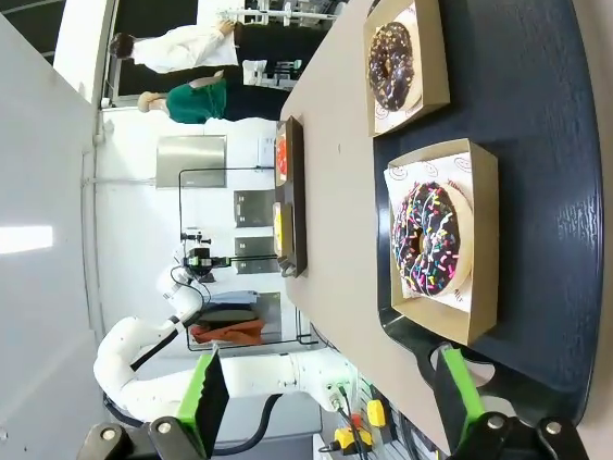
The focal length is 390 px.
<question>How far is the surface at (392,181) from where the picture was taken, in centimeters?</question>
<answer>36.0 cm</answer>
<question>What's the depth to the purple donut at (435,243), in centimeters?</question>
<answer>28.5 cm</answer>
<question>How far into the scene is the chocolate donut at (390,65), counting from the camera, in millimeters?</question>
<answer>352 mm</answer>
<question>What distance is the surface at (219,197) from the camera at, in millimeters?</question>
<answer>4053 mm</answer>
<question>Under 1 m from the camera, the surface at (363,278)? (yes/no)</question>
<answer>yes</answer>
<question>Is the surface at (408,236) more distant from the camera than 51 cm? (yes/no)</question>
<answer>no</answer>
